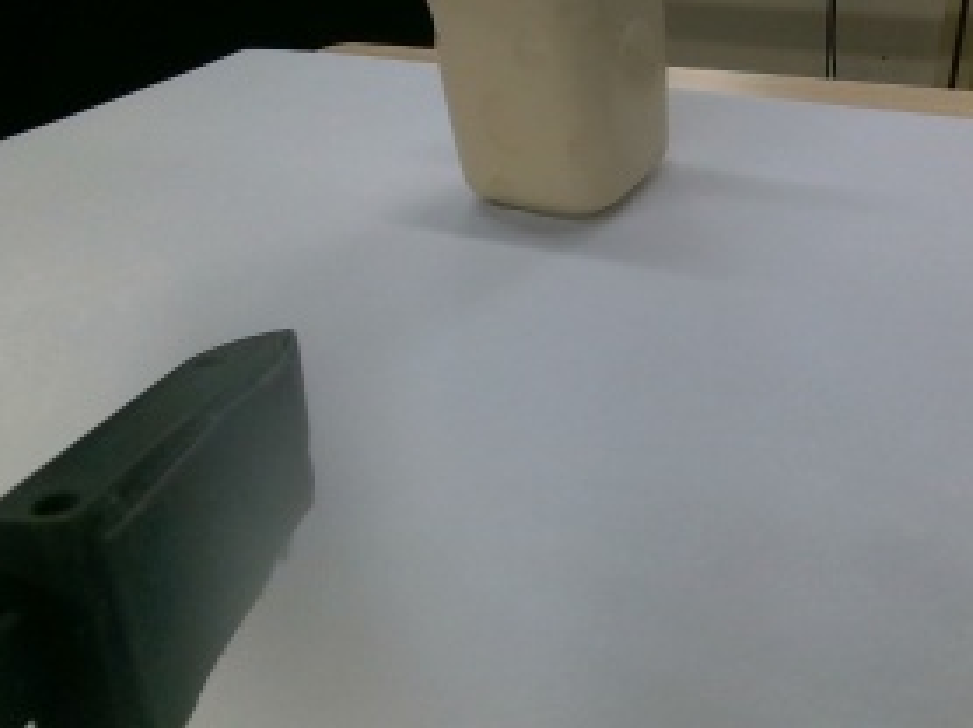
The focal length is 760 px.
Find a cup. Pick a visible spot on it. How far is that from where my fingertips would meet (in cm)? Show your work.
Where the fingertips would meet: at (661, 351), depth ≈ 11.2 cm
Cup: at (547, 22), depth ≈ 28.5 cm
Ahead = object depth − fingertip depth = 28.5 − 11.2 = 17.3 cm
Right of the fingertips ≈ -2.9 cm
Down from the fingertips ≈ -11.3 cm
Straight-line distance = √(ahead² + right² + down²) = √(17.3² + (-2.9)² + (-11.3)²) = 20.9 cm
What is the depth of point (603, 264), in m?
0.307
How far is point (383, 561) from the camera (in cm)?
19.7
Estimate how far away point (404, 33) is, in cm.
155.4
